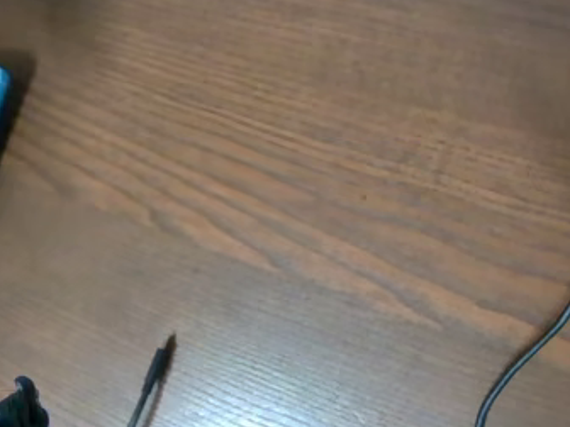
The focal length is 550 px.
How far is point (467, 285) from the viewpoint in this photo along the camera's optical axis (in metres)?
0.321

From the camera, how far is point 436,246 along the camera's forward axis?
33.0 centimetres

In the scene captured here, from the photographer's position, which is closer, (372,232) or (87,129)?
(372,232)

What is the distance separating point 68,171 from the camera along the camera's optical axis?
0.411m

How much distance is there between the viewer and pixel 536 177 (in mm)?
320

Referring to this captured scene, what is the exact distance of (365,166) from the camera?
350 mm

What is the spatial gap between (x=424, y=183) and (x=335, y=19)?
0.422ft

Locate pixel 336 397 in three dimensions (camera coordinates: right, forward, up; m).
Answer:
(0.032, 0.332, -0.112)

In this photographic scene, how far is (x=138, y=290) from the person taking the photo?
380mm

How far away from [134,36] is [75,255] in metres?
0.166

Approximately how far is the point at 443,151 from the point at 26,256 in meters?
0.304

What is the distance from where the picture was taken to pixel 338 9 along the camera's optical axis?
0.372 meters

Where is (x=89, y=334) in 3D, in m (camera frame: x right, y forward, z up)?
(-0.135, 0.385, -0.084)

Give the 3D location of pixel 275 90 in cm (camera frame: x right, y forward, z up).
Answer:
(-0.6, 37.5, 8.3)

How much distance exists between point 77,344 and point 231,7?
26.1 cm

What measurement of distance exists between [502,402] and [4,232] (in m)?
0.364

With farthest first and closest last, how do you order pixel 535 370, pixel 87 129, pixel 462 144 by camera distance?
1. pixel 87 129
2. pixel 462 144
3. pixel 535 370

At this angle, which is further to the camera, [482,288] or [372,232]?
[372,232]

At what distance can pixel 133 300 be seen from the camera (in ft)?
1.246

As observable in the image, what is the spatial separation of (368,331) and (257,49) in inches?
8.05

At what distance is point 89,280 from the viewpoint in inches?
15.42

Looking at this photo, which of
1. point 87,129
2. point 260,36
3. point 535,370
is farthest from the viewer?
point 87,129

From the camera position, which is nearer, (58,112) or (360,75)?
(360,75)
